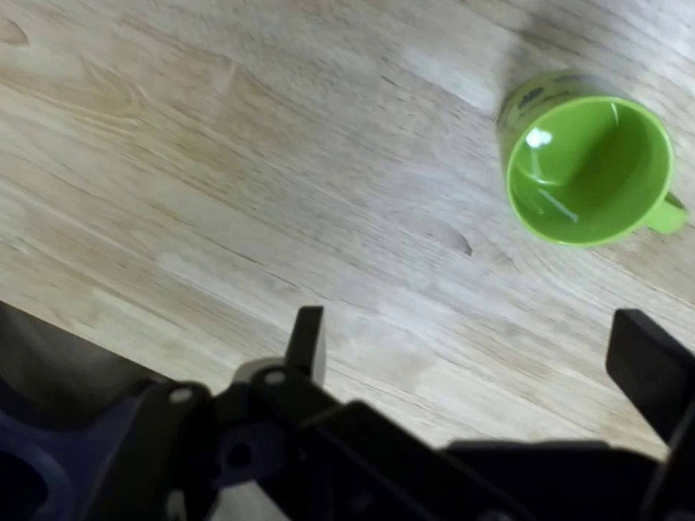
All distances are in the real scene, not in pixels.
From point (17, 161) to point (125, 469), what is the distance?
45.3cm

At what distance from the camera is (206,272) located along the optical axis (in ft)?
1.56

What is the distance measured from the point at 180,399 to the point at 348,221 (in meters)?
0.33

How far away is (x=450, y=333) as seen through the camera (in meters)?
0.46

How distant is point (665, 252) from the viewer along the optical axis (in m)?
0.39

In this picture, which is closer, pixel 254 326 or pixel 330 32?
pixel 330 32

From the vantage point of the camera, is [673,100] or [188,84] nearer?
[673,100]

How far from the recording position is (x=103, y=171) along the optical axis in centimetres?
44.5

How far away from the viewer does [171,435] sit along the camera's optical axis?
9.7 centimetres

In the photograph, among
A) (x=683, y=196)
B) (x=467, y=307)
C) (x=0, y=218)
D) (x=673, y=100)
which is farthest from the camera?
(x=0, y=218)

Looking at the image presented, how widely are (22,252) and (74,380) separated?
4.016ft

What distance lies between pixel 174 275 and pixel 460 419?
0.30m

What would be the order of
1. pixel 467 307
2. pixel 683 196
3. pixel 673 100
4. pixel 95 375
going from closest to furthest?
pixel 673 100 < pixel 683 196 < pixel 467 307 < pixel 95 375

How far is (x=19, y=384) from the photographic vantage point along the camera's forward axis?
5.319 ft

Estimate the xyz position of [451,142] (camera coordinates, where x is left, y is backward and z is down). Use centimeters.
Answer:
(-7.5, -38.0, -8.5)

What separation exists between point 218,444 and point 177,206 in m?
0.36

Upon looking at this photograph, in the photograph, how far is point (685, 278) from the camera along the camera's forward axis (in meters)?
0.40

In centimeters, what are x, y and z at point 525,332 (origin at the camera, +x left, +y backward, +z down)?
(-15.1, -44.3, 6.1)

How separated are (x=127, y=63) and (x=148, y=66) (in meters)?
0.02

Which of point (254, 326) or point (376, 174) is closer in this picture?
point (376, 174)

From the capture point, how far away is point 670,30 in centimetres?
32.1

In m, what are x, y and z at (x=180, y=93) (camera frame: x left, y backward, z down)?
(0.123, -0.401, -0.124)

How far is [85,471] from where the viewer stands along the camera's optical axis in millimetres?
1426
